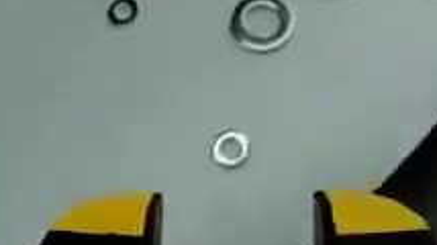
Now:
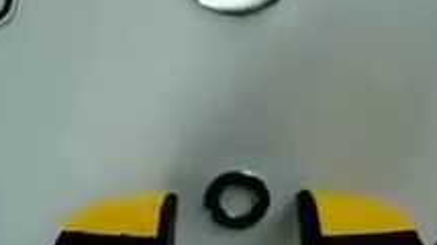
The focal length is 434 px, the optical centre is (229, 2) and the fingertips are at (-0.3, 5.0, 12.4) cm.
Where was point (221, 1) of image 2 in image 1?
[248, 43]
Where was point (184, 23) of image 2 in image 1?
[226, 50]
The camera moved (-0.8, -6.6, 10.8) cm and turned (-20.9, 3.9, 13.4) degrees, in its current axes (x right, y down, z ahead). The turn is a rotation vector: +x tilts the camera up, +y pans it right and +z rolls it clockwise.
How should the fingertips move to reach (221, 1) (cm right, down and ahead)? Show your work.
In image 1: (248, 43)
Lens distortion: small
With the camera's turn undone = (248, 43) rotated by (20.9, -3.9, -13.4) degrees = (209, -119)
Parallax in y = -119 - 1 = -120 px
Pixels from centre = -119 - 2 = -121 px
Depth = (focal length · move down - pixels from centre · move ahead) / parallax = (434 · (-6.6) - (-121) · 10.8) / (-120) = (-2864.4 - (-1306.8)) / (-120) = -1557.6 / (-120) = 13.0 cm
Right of the camera = (x - centre x) · depth / focal length = (221 - 229) · 13.0 / 434 = -0.2 cm
Down from the camera = (y - centre y) · depth / focal length = (1 - 2) · 13.0 / 434 = 0.0 cm
From the fingertips = (right, down, depth) - fingertips = (-0.2, 0.0, 13.0) - (-0.3, 5.0, 12.4) = (0.1, -5.0, 0.6) cm
Would closing now pinch that exact spot? no
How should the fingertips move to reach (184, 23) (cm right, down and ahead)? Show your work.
In image 1: (226, 50)
Lens distortion: small
With the camera's turn undone = (226, 50) rotated by (20.9, -3.9, -13.4) degrees = (188, -107)
Parallax in y = -107 - 23 = -130 px
Pixels from centre = -107 - 2 = -109 px
Depth = (focal length · move down - pixels from centre · move ahead) / parallax = (434 · (-6.6) - (-109) · 10.8) / (-130) = (-2864.4 - (-1177.2)) / (-130) = -1687.2 / (-130) = 13.0 cm
Right of the camera = (x - centre x) · depth / focal length = (184 - 229) · 13.0 / 434 = -1.3 cm
Down from the camera = (y - centre y) · depth / focal length = (23 - 2) · 13.0 / 434 = 0.6 cm
From the fingertips = (right, down, depth) - fingertips = (-1.3, 0.6, 13.0) - (-0.3, 5.0, 12.4) = (-1.0, -4.4, 0.6) cm
Would closing now pinch that exact spot? no
